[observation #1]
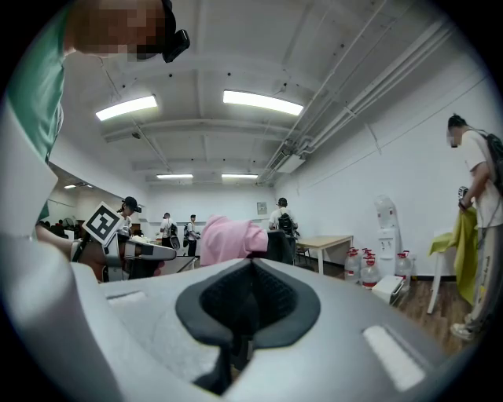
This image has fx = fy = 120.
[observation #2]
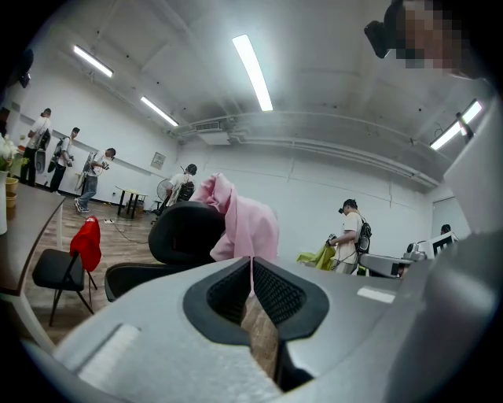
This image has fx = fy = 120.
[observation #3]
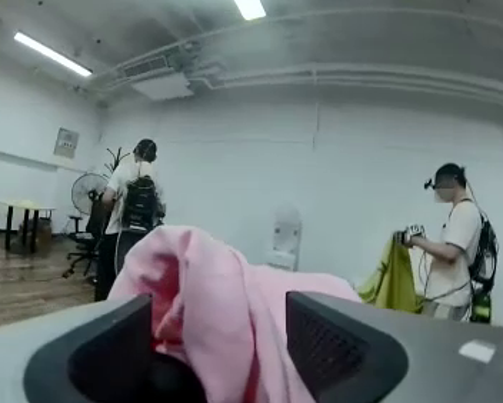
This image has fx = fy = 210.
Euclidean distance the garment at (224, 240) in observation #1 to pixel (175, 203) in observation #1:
17.7 feet
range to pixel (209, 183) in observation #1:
16.9 feet
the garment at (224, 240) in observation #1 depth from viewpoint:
1.0 feet
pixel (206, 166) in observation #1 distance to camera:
13.4 feet
